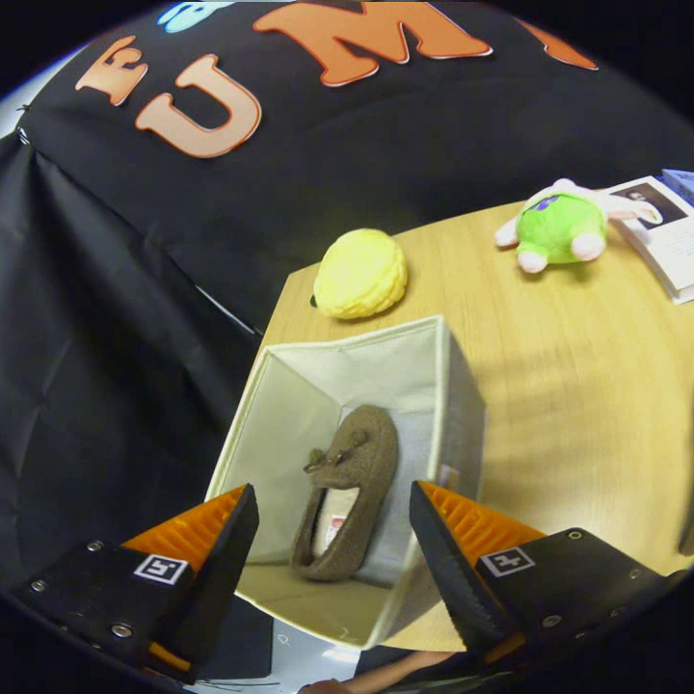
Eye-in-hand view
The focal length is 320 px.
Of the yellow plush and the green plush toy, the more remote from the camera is the yellow plush.
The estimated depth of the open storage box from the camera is 0.312m.
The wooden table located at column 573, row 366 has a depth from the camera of 0.277m.
